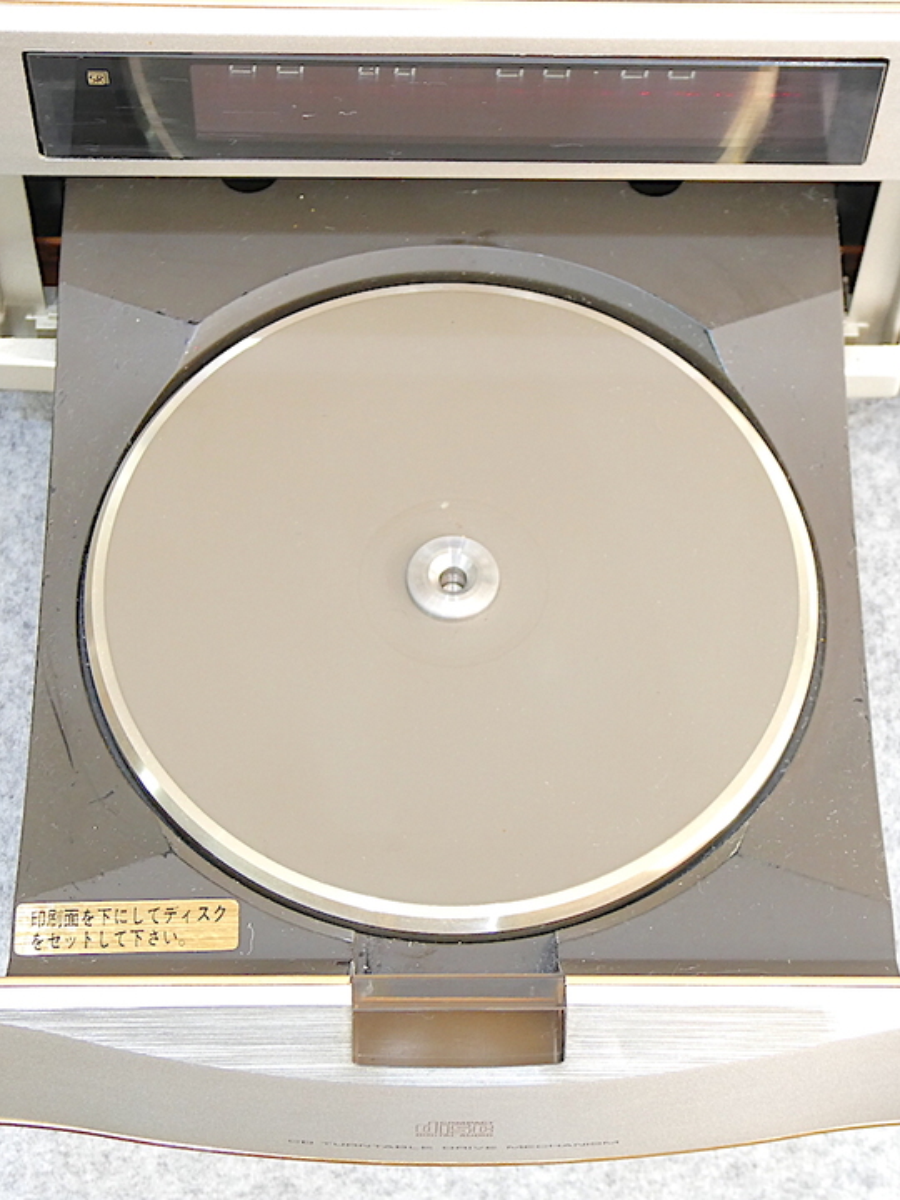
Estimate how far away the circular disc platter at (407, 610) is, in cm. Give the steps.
Edges: (83, 610), (817, 610)
Real size: about 11.9 cm
Size in pixels = 817 - 83 = 734 px
Focal length: about 2820 px
Distance from the camera = focal length * real size / size in pixels = 2820 * 11.9 / 734 = 45.7 cm
